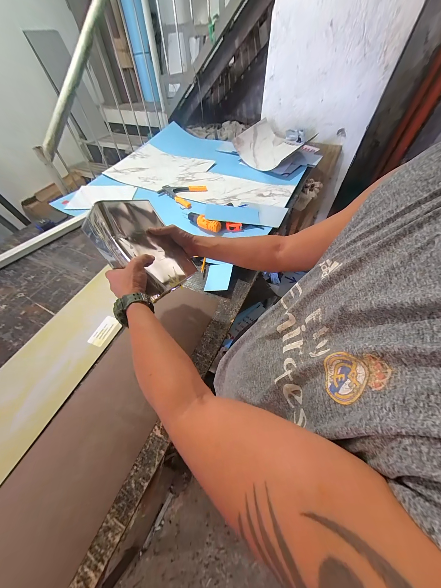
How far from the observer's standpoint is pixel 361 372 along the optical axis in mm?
145

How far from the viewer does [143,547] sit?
918mm

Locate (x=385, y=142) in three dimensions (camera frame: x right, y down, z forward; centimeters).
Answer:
(159.7, -146.0, 183.4)

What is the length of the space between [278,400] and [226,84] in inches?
100.46

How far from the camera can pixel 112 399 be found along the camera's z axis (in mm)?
500

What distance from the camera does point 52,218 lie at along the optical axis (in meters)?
1.862

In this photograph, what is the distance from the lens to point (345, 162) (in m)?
1.407

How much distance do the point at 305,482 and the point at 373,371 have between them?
0.086 m

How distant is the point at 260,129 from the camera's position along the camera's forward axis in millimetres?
1291

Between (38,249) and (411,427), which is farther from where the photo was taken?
(38,249)

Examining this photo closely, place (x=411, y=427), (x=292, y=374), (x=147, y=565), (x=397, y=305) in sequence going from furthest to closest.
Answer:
1. (x=147, y=565)
2. (x=292, y=374)
3. (x=397, y=305)
4. (x=411, y=427)

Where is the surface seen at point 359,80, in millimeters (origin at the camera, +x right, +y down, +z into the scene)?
(800, -1225, 1090)

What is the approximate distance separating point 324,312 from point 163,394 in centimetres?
20.7

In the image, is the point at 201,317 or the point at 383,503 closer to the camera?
the point at 383,503

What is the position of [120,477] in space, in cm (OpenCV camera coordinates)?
(-22.7, 41.5, 42.9)

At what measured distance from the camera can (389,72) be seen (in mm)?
1032

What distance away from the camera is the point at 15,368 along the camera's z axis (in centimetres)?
55.3

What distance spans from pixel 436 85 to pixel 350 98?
3.730ft

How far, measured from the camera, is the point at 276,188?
3.633ft

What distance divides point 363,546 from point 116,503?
0.541 m

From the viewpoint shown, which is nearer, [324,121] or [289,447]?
[289,447]

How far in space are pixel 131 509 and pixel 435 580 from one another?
0.546 m

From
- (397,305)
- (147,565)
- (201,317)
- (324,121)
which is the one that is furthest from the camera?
(324,121)
